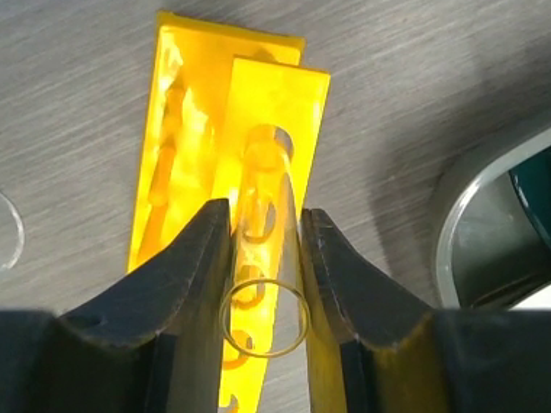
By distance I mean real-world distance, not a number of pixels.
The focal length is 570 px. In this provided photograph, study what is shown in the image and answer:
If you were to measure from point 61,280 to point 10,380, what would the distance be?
327 millimetres

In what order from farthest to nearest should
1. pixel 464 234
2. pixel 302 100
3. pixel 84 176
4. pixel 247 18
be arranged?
1. pixel 464 234
2. pixel 84 176
3. pixel 247 18
4. pixel 302 100

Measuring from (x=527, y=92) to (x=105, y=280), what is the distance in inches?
10.72

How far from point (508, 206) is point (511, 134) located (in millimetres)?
67

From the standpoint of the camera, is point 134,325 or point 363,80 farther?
point 363,80

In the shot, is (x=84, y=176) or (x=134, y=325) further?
(x=84, y=176)

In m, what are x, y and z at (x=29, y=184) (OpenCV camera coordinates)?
(-0.138, -0.012, 0.317)

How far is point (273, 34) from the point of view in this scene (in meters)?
0.289

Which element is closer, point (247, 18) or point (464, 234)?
point (247, 18)

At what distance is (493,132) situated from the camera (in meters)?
0.331

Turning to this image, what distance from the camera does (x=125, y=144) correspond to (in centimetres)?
31.3

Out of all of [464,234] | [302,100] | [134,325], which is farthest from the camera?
[464,234]

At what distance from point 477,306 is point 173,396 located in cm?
31.5

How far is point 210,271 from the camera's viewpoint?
0.356 feet

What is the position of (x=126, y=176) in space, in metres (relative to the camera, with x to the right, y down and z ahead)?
(-0.084, -0.018, 0.321)

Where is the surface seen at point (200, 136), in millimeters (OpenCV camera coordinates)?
(-39, -37, 297)

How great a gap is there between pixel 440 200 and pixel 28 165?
22.6cm

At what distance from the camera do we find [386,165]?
1.093 feet

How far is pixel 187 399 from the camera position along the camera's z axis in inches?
3.40

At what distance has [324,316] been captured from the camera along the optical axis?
0.089 meters

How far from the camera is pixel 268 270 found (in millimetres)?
127

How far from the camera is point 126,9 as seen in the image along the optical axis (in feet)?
0.938

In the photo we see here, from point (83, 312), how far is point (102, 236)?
0.865 ft
